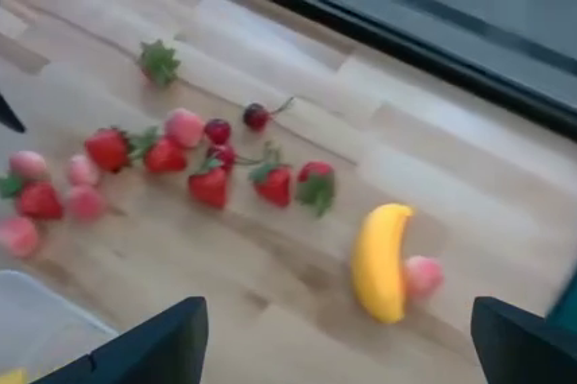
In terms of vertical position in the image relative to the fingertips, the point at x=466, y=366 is further down.
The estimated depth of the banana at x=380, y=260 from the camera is 321 millimetres.
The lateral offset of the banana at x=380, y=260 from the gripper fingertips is 40 millimetres to the right.
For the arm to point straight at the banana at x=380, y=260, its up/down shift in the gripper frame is 71 millimetres down.
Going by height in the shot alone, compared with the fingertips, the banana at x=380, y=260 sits higher.
